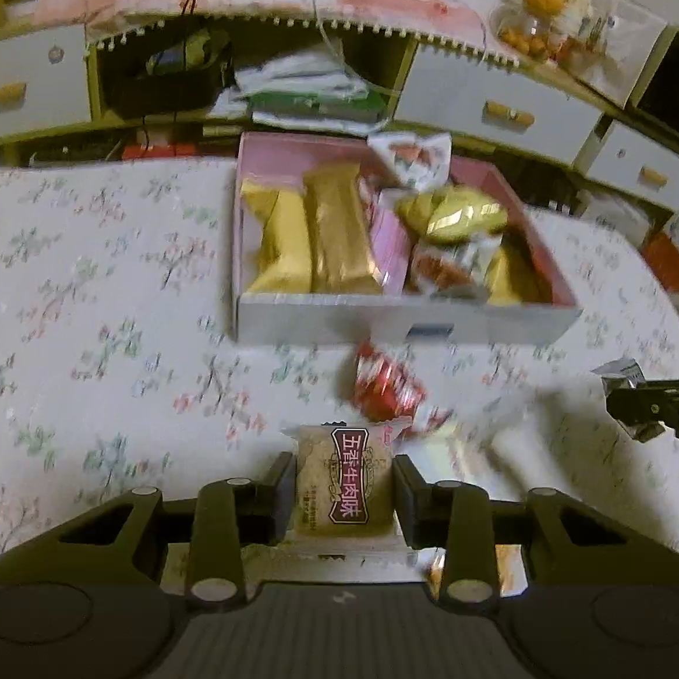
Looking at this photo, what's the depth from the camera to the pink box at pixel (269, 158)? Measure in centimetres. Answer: approx. 35.2 cm
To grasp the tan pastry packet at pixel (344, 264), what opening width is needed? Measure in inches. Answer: approx. 1.4 in
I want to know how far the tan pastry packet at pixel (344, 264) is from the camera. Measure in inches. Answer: approx. 10.0 in
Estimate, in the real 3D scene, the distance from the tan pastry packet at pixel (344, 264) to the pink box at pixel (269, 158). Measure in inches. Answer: approx. 6.7 in
